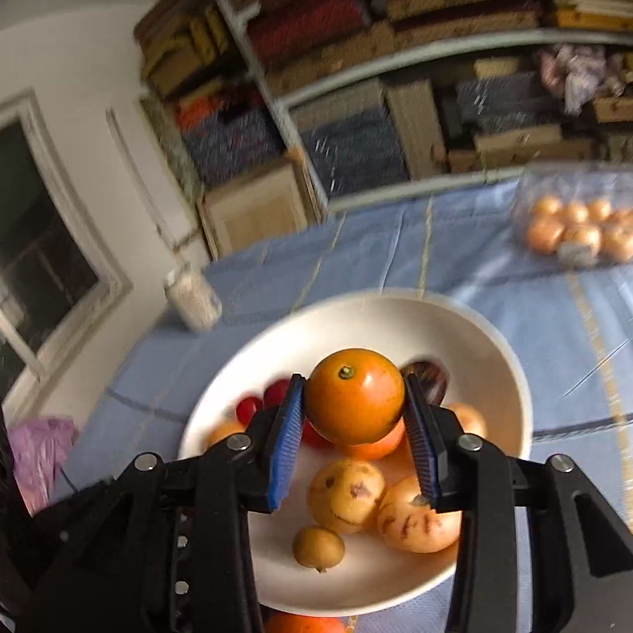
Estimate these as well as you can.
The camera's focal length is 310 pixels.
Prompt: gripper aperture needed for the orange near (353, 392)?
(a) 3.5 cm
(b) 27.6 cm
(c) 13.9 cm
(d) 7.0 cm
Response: a

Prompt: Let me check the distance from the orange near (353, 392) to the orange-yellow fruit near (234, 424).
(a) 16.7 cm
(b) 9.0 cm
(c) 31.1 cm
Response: a

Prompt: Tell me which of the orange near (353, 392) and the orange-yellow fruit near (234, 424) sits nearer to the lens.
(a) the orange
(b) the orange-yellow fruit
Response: a

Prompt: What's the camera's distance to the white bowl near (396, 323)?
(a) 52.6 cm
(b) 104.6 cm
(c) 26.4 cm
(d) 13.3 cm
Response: c

